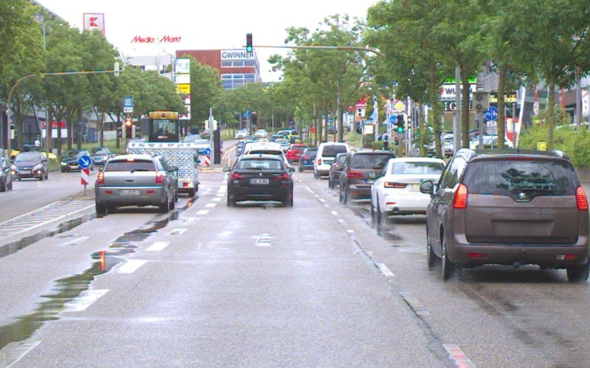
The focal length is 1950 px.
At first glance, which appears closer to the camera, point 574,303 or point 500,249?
point 574,303

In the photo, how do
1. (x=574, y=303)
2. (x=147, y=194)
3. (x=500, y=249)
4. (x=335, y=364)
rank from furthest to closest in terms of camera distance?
(x=147, y=194)
(x=500, y=249)
(x=574, y=303)
(x=335, y=364)

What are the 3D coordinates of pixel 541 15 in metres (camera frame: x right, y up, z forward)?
(5.04, 3.43, 39.78)

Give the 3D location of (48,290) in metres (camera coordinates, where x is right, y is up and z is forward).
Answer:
(-2.74, -1.18, 21.71)

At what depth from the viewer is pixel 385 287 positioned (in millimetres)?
22617

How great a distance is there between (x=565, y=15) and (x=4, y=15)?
2949cm

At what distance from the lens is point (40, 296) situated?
20.7 meters

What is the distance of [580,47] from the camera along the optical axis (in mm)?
40350

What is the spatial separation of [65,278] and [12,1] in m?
42.0

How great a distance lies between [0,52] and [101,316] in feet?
172

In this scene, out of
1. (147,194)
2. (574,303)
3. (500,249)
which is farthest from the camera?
(147,194)

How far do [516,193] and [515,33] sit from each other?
17.4 meters

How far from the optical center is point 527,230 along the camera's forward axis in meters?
23.0

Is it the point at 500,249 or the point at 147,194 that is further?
the point at 147,194

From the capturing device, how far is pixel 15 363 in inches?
557

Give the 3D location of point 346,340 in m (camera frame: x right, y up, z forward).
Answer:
(0.42, -1.28, 16.09)

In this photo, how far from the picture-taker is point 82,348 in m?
15.1

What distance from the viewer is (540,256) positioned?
22884 mm

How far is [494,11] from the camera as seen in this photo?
48.5m

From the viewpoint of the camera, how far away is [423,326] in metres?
17.3

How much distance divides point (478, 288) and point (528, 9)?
59.6 ft

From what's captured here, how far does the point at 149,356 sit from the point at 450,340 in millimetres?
2957

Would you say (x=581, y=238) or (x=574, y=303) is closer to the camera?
(x=574, y=303)
